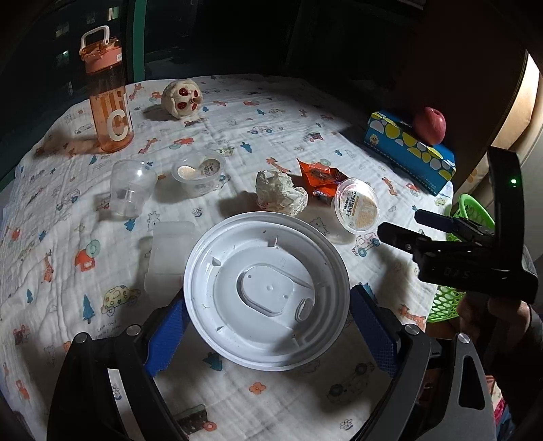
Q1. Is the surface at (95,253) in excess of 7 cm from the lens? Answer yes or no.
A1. yes

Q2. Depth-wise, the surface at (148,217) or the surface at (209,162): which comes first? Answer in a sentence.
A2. Checking the surface at (148,217) against the surface at (209,162), the one with less depth is the surface at (148,217).

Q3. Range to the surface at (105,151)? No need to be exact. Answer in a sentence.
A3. The range from the camera to the surface at (105,151) is 28 cm.

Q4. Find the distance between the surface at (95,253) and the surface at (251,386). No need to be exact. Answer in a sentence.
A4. distance from the surface at (95,253) to the surface at (251,386) is roughly 22 cm

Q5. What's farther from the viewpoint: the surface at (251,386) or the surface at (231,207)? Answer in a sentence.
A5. Seen from the camera, of the surface at (251,386) and the surface at (231,207) the further one is the surface at (231,207).

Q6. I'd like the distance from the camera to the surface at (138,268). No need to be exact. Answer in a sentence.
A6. The surface at (138,268) is at a depth of 18 cm.

